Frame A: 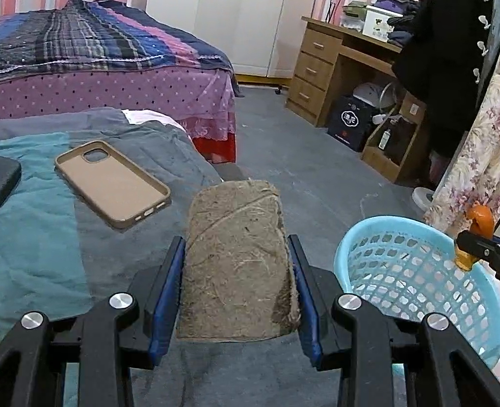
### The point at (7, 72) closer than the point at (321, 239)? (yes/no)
Yes.

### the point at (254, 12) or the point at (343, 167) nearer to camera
The point at (343, 167).

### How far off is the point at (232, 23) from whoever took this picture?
About 7.1 ft.

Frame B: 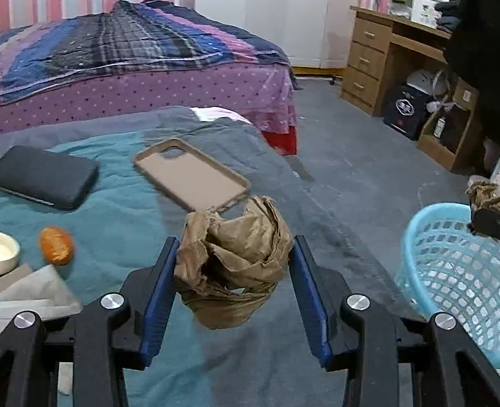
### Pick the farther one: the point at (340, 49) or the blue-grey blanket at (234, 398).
The point at (340, 49).

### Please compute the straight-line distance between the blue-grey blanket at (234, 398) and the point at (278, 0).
About 8.4 ft.

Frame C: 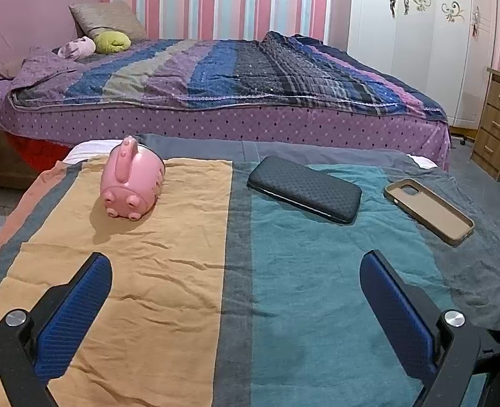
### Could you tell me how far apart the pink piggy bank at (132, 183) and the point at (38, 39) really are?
About 6.4 ft.

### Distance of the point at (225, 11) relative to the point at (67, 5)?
About 4.6 ft.

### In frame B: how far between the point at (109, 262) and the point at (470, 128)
About 5.8 ft.

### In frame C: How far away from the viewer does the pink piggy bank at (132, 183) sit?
About 1.1 ft.

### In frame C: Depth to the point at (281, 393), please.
About 0.6 ft.

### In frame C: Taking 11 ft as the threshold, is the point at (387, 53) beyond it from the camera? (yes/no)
No.

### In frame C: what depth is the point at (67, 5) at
About 5.6 ft.

